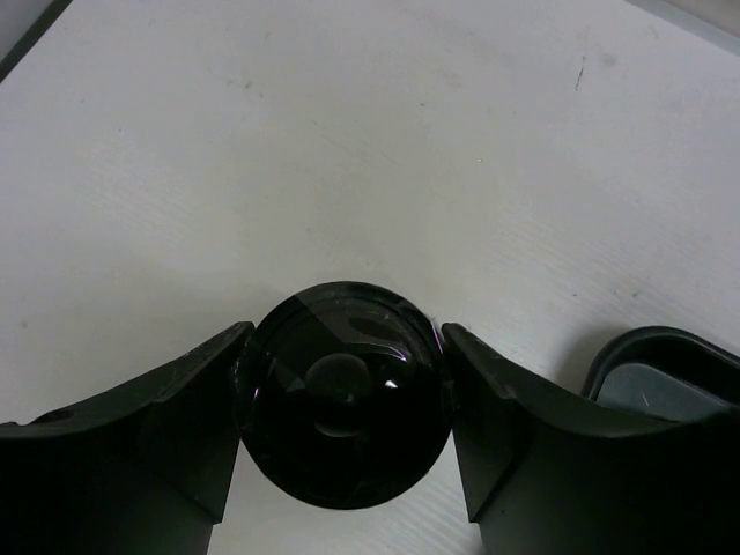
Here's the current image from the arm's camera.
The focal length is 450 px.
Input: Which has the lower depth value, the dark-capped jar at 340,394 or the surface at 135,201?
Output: the dark-capped jar at 340,394
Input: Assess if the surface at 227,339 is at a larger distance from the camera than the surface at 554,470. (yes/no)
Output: yes
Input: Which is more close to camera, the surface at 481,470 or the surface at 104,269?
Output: the surface at 481,470
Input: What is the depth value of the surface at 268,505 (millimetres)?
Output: around 218mm
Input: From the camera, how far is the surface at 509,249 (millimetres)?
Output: around 247mm
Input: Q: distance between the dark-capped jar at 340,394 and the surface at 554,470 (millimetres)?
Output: around 51mm
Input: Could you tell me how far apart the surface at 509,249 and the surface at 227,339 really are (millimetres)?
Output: around 172mm
